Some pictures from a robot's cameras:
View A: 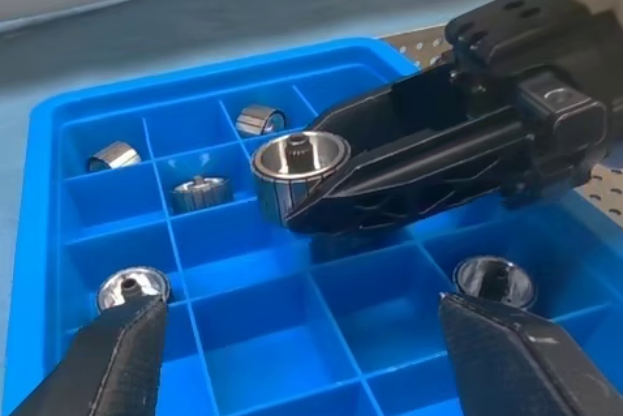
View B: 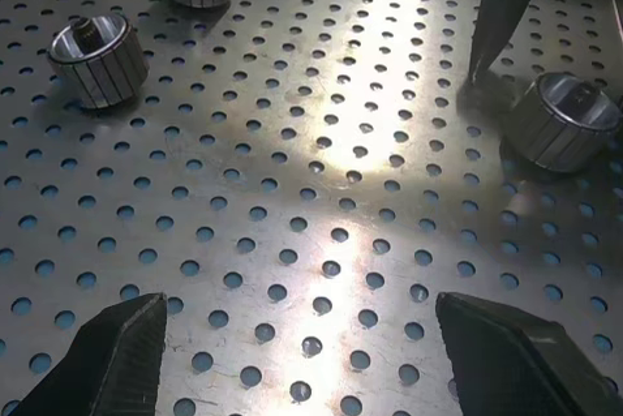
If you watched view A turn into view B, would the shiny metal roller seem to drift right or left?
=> left
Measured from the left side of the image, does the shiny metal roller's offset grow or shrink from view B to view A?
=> grow
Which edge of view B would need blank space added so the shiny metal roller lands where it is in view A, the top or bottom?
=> top
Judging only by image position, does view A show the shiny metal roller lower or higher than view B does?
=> lower
